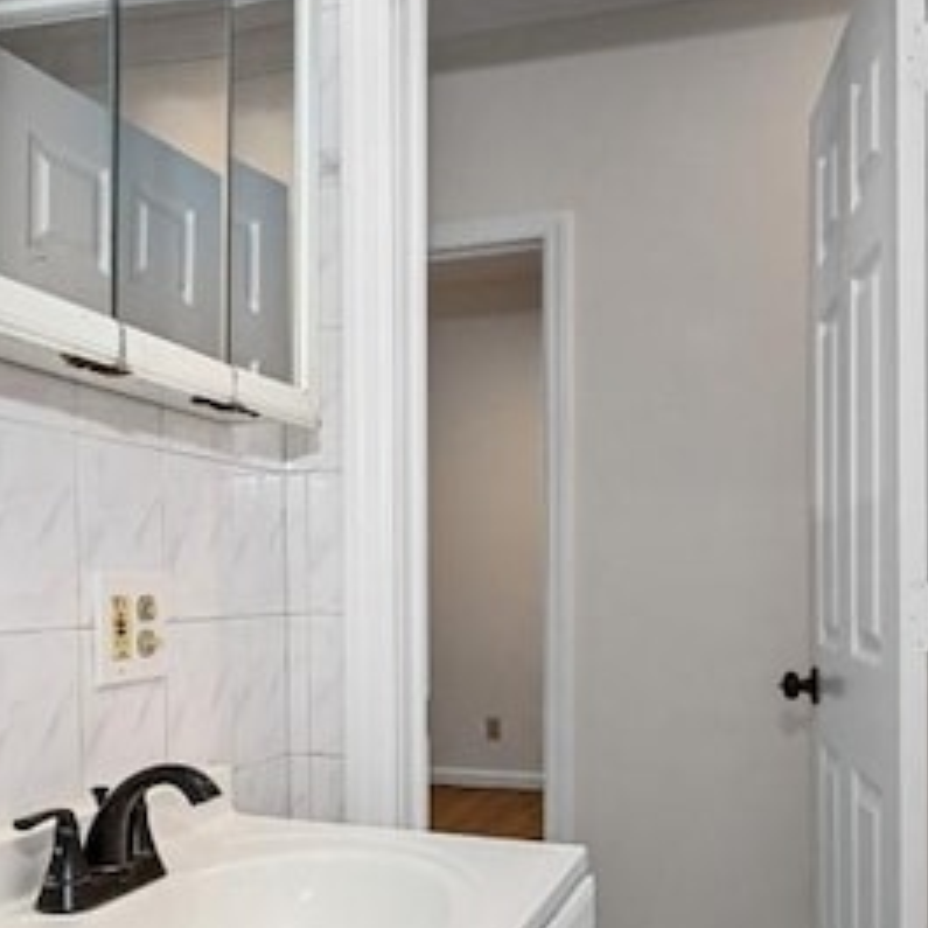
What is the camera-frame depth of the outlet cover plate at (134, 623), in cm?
119.6
